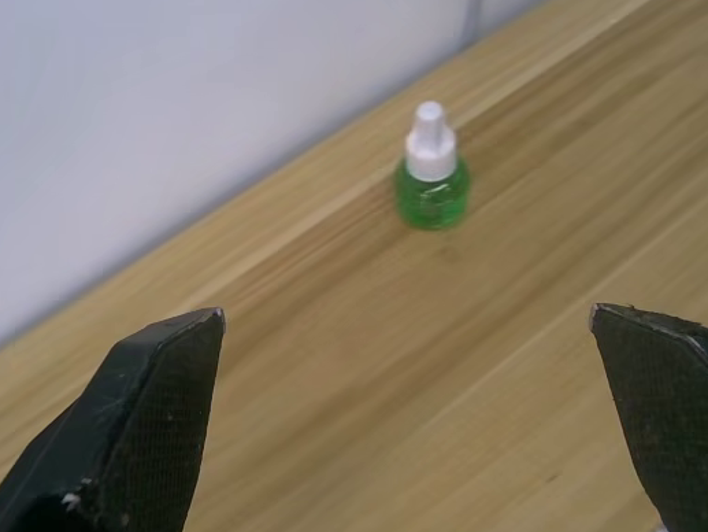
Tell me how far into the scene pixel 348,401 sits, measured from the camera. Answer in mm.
310 millimetres
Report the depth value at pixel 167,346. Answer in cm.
7.7 centimetres
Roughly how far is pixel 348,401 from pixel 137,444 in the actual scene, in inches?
10.0 inches
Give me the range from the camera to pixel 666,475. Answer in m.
0.077 metres
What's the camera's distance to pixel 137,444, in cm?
6.4 centimetres
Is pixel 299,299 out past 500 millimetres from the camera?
no
